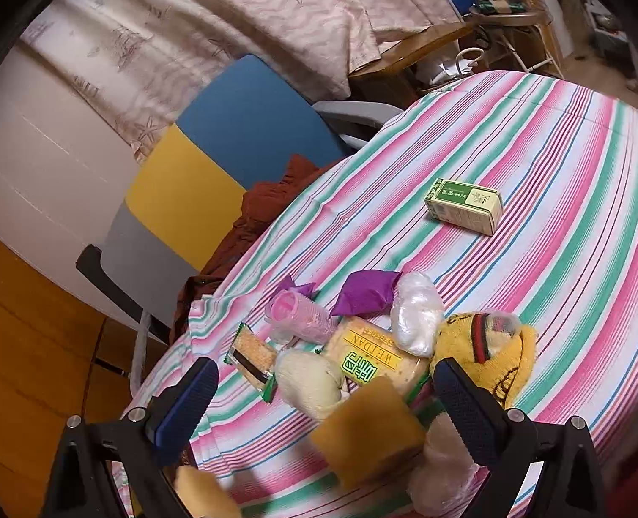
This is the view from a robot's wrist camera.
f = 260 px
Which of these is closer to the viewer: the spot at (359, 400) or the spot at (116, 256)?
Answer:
the spot at (359, 400)
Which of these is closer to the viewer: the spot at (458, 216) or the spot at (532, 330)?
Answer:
the spot at (532, 330)
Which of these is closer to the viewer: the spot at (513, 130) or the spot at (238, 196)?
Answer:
the spot at (513, 130)
